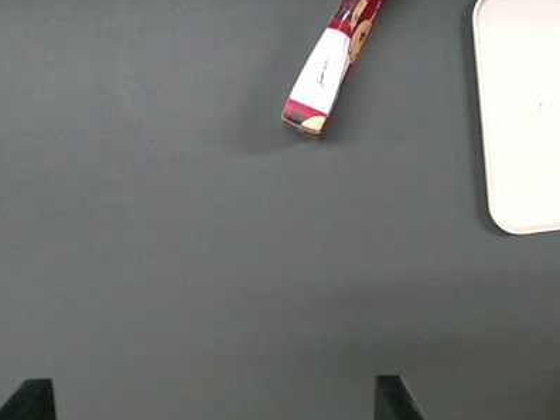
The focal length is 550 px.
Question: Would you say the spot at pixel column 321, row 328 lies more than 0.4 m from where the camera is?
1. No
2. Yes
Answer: 2

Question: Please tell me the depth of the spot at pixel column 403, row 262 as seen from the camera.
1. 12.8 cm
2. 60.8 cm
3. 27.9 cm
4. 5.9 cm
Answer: 2

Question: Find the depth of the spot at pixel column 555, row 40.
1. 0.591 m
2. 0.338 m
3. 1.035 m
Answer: 1

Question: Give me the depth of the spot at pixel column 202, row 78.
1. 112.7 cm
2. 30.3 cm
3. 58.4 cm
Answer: 3

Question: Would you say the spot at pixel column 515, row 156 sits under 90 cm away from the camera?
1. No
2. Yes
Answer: 2

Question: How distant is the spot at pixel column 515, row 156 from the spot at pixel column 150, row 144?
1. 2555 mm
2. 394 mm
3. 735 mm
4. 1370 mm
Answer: 2

